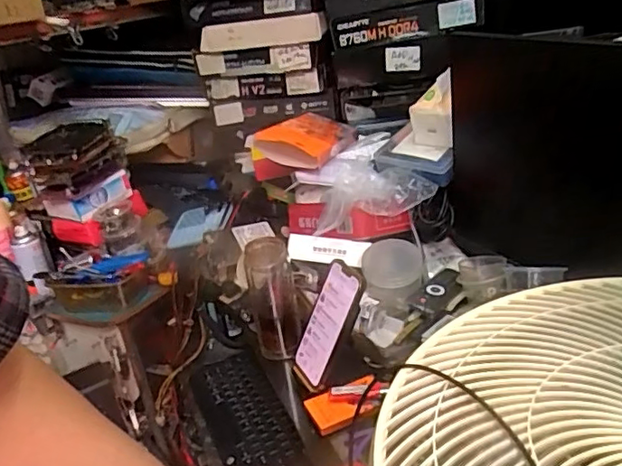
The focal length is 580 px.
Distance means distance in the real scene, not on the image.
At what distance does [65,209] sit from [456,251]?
29.51 inches

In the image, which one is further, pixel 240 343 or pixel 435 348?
pixel 240 343

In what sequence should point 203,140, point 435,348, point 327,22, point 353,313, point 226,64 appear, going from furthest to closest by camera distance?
1. point 203,140
2. point 226,64
3. point 327,22
4. point 353,313
5. point 435,348

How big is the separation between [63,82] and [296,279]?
85.3 cm

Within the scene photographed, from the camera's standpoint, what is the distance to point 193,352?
1.101m

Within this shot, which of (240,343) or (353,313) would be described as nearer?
(353,313)

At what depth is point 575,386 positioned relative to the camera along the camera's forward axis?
0.397 metres

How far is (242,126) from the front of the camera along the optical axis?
4.123 feet

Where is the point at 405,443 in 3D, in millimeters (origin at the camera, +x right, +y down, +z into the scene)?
(61, 136, 372)

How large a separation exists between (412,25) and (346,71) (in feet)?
0.513

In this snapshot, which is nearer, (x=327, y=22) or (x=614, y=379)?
(x=614, y=379)

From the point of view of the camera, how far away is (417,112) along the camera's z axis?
89.4 cm

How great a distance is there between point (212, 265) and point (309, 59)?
0.441 metres

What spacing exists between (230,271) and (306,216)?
17.3cm

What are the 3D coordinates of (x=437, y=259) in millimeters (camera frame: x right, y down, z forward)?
(201, 42, 919)

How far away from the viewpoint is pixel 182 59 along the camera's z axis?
1.227 metres

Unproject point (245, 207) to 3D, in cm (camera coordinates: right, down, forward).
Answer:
(-12.7, -5.0, 112.4)

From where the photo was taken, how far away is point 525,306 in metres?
0.487

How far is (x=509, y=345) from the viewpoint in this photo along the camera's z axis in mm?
451

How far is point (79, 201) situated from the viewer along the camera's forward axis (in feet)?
3.642

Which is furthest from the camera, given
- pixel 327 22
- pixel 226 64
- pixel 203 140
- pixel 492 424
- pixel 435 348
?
pixel 203 140

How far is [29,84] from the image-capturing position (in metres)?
1.404

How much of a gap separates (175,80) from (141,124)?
0.135 meters
